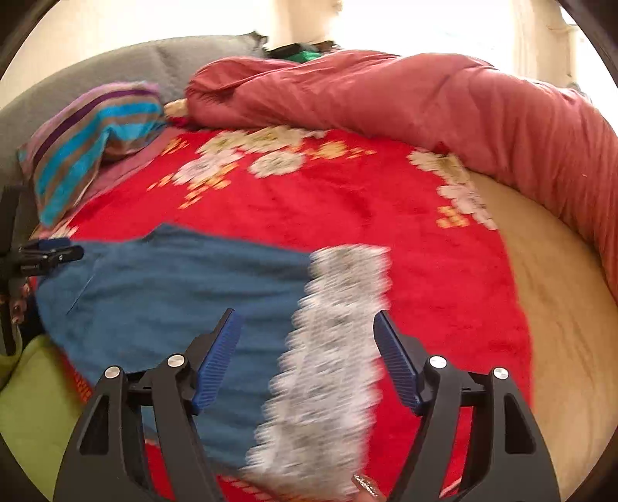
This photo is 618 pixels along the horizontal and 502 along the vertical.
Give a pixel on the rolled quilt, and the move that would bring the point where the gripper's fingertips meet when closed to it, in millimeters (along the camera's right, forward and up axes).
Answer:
[425,100], offset (275, 289, 396)

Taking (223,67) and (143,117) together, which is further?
(223,67)

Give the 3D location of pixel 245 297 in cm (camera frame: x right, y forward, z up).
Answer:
(-5.6, 20.7, -3.8)

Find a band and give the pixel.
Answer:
(332, 347)

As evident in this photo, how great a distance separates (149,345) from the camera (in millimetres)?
169

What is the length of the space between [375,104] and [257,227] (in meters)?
0.415

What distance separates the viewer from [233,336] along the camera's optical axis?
0.101 m

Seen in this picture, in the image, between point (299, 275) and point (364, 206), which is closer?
point (299, 275)

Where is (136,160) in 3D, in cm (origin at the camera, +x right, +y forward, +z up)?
(-57.0, 59.4, 31.6)

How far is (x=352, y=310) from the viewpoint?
177 mm

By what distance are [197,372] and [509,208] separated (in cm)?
49.4

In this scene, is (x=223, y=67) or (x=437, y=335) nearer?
(x=437, y=335)

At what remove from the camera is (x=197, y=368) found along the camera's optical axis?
2.69 inches

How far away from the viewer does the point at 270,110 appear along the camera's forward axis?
23.11 inches

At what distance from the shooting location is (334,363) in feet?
0.497

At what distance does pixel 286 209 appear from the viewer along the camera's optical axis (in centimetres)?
32.6

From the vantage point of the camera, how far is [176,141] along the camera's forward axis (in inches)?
25.87

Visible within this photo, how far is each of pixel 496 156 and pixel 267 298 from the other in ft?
1.767

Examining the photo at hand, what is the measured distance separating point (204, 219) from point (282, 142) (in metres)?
0.306
